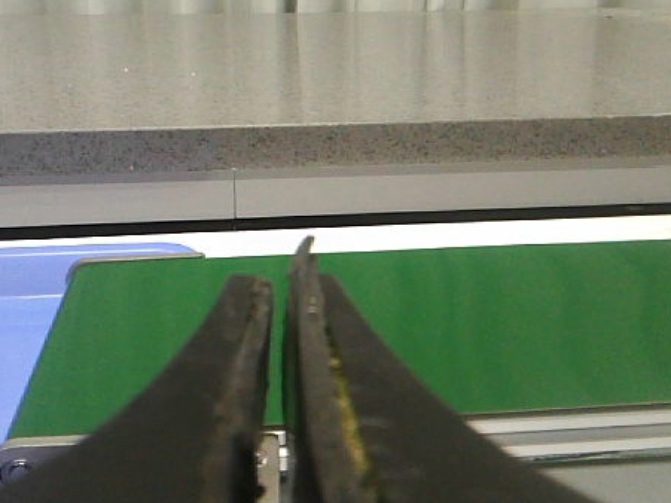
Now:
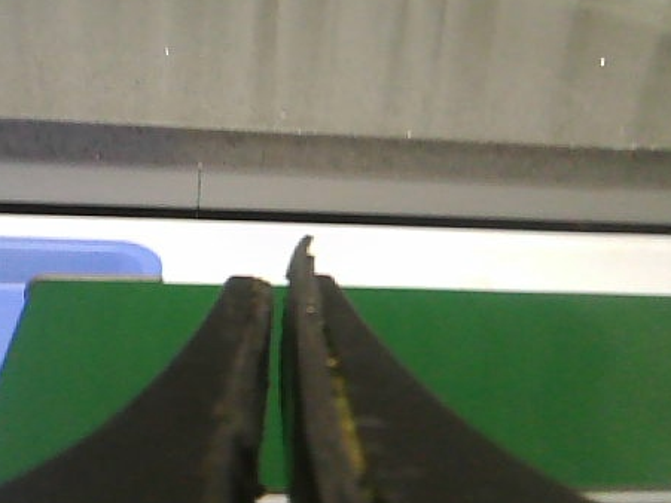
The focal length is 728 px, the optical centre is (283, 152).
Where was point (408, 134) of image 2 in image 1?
[441, 119]
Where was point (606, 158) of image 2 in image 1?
[648, 128]
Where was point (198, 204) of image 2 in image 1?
[235, 215]
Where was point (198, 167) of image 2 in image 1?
[232, 172]
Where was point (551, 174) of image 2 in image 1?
[593, 150]
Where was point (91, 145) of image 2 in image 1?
[125, 154]
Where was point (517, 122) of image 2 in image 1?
[551, 104]
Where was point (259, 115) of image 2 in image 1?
[289, 115]
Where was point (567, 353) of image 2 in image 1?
[635, 293]
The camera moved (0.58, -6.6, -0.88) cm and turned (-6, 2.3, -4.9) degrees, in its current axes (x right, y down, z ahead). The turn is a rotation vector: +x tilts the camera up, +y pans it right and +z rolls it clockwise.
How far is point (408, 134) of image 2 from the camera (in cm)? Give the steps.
In image 1: (441, 119)
Lens distortion: small
With the camera's turn undone = (441, 119) rotated by (6, -2.3, 4.9) degrees = (417, 55)
Parallax in y = 55 - 134 = -79 px
Pixels from centre = 55 - 152 = -97 px
Depth = (focal length * move down - pixels from centre * move ahead) / parallax = (728 * (-6.6) - (-97) * (-0.88)) / (-79) = (-4804.8 - 85.36) / (-79) = -4890.16 / (-79) = 61.9 cm
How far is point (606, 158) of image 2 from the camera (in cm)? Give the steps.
In image 1: (648, 128)
Lens distortion: small
With the camera's turn undone = (648, 128) rotated by (6, -2.3, 4.9) degrees = (618, 82)
Parallax in y = 82 - 158 = -76 px
Pixels from centre = 82 - 152 = -70 px
Depth = (focal length * move down - pixels from centre * move ahead) / parallax = (728 * (-6.6) - (-70) * (-0.88)) / (-76) = (-4804.8 - 61.6) / (-76) = -4866.4 / (-76) = 64.0 cm
